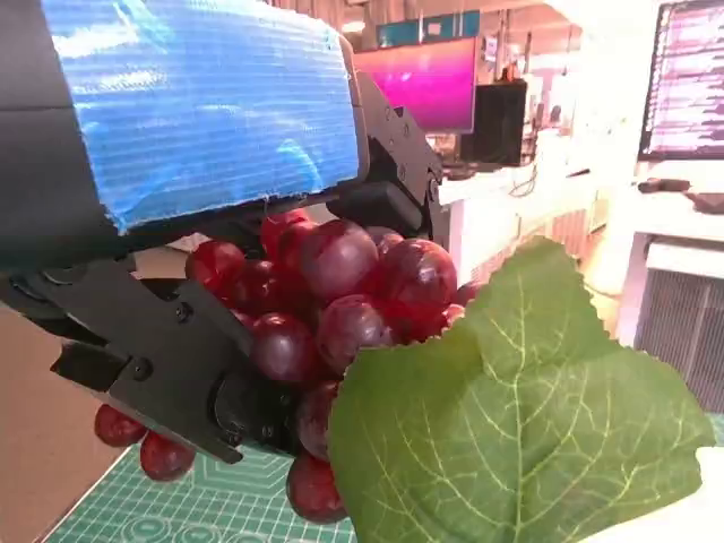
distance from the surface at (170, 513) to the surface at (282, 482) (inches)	3
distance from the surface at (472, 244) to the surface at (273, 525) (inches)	63
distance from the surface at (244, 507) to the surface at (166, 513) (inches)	2
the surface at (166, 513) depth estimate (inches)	11
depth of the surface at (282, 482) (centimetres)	31
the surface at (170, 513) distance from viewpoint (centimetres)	29
